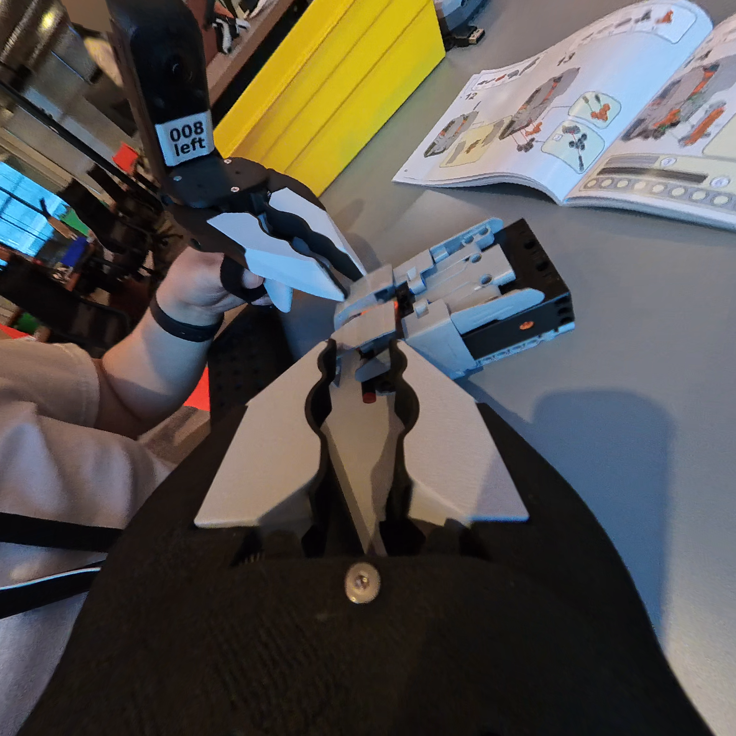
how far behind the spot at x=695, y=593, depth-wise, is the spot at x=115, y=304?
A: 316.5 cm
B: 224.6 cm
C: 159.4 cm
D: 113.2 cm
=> A
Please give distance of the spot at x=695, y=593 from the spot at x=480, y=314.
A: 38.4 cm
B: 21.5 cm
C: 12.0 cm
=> C
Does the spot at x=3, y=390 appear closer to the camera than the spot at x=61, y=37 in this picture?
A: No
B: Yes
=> B
